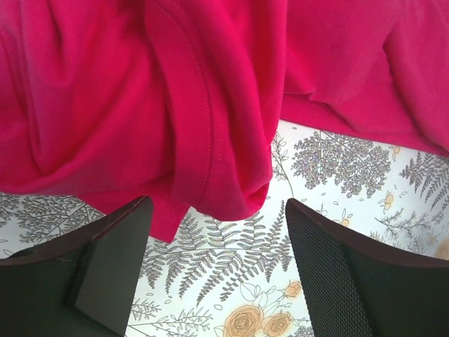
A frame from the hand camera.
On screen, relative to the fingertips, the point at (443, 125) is higher.
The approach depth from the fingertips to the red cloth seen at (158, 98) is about 45 millimetres.
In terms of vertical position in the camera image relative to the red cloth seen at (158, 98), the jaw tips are further down.
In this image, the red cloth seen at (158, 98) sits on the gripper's left.
